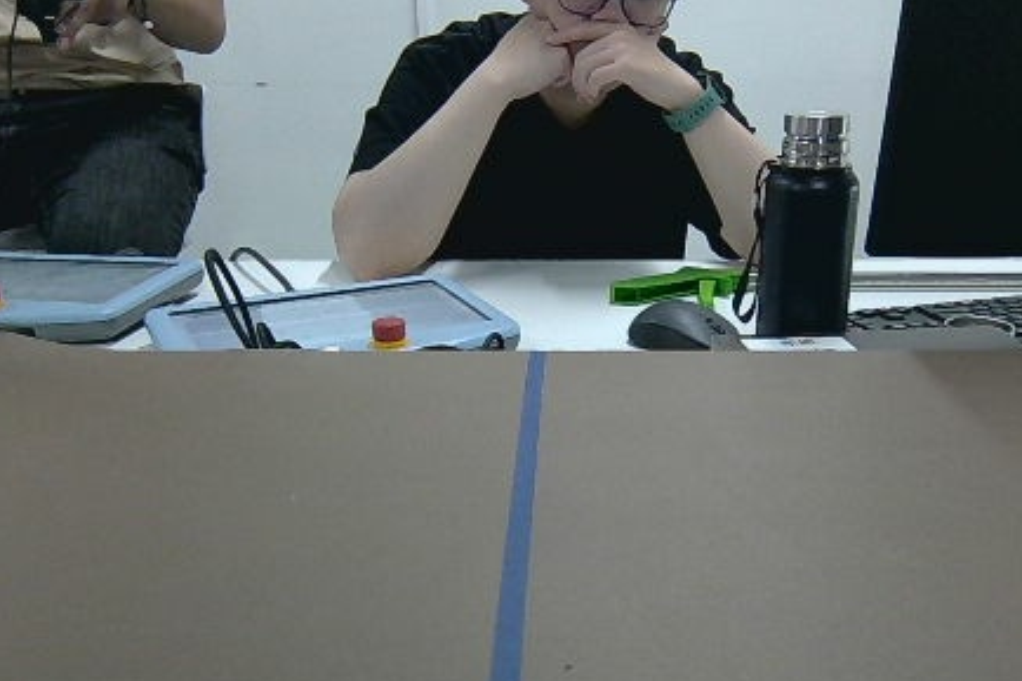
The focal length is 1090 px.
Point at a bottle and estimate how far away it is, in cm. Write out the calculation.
Location: (808, 201)
Opposite edges: (764, 223), (853, 228)
Size in the image = √((853 − 764)² + (228 − 223)²) = 89 px
True size ≈ 6.6 cm
Depth = focal length × true size / size in the image = 1090 × 6.6 / 89 = 80.8 cm
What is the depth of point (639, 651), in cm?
37.2
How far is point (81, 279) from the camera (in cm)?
111.9
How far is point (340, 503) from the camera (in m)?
0.477
